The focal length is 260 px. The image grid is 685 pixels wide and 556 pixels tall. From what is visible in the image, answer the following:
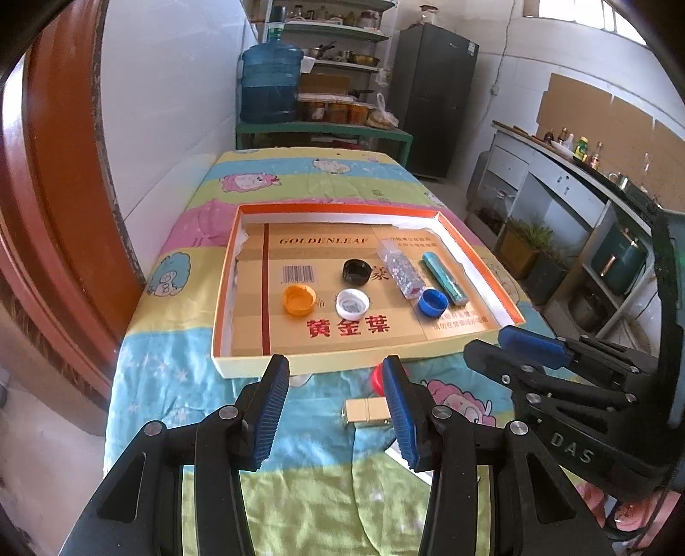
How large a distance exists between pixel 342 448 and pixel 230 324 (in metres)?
0.142

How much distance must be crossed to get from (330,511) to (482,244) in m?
0.438

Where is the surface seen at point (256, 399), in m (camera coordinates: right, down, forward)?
(-0.029, 0.038, 0.085)

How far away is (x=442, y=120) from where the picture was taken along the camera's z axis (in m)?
1.811

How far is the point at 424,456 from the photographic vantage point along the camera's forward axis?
63 millimetres

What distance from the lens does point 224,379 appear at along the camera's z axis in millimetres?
189

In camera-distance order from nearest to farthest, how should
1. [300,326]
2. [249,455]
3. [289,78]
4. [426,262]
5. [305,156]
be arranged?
[249,455] < [300,326] < [426,262] < [305,156] < [289,78]

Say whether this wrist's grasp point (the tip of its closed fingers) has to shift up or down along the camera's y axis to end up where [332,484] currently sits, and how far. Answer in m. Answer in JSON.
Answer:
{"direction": "down", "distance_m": 0.095}

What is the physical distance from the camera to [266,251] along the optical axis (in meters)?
0.298

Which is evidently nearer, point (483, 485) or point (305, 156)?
point (483, 485)

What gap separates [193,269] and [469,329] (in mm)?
315

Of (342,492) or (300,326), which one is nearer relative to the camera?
(342,492)

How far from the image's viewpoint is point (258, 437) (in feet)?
0.231

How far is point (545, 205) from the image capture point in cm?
117.3

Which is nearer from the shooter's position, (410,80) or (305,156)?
(305,156)

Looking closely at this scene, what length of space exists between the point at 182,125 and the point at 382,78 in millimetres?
2044

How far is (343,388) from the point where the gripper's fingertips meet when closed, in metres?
0.079

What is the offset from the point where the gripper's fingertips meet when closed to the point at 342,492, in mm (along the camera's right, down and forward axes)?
(3, 100, 11)

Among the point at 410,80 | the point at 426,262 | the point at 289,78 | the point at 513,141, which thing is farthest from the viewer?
the point at 410,80

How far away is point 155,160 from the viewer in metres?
0.256

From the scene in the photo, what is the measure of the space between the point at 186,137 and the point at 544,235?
159.9cm

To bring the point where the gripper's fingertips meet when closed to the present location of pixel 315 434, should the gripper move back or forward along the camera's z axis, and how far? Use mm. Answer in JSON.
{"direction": "forward", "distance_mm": 39}

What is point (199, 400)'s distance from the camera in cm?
17.2

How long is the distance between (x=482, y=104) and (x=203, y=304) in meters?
2.626

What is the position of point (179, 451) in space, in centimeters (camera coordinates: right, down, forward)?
(-5.0, 5.0, 6.1)

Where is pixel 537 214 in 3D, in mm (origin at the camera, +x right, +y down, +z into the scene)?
(1207, -479, 1211)

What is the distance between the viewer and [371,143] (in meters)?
2.123
